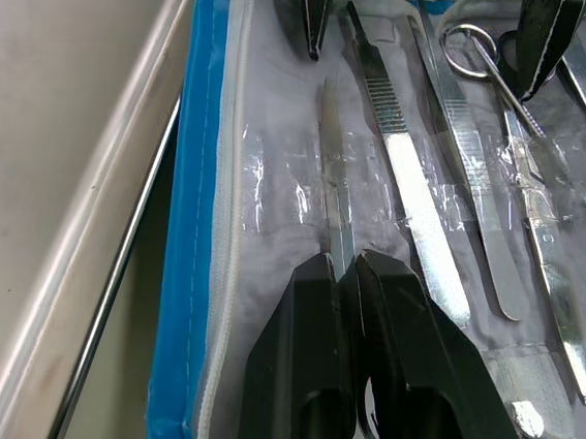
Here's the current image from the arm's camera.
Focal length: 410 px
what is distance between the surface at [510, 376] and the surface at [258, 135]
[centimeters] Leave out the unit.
9.2
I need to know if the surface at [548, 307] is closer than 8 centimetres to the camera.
no
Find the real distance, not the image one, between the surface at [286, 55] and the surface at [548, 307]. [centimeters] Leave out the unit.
11.1
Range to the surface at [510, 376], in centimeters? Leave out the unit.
10.0
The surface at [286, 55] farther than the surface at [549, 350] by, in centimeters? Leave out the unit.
3.3
